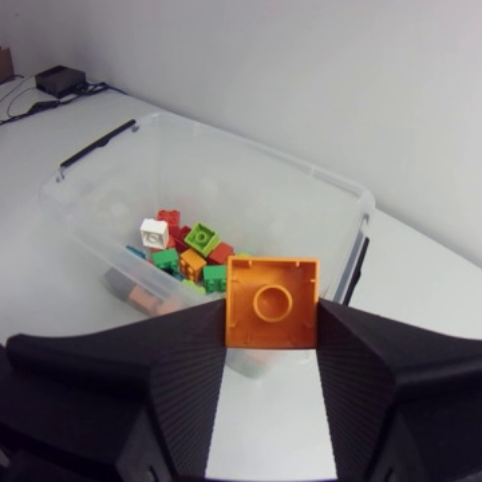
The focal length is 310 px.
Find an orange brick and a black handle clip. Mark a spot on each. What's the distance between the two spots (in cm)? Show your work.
Orange brick: at (271, 301), depth ~ 9.5 cm
Black handle clip: at (99, 143), depth ~ 27.1 cm
Difference in the image plane ~ 21.2 cm
Depth difference = 27.1 - 9.5 = 17.6 cm
Straight-line distance = sqrt(difference in the image plane**2 + depth difference**2) = sqrt(21.2**2 + 17.6**2) = 27.6 cm
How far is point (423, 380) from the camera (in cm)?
3.7
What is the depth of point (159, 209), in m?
0.40
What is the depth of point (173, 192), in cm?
39.1
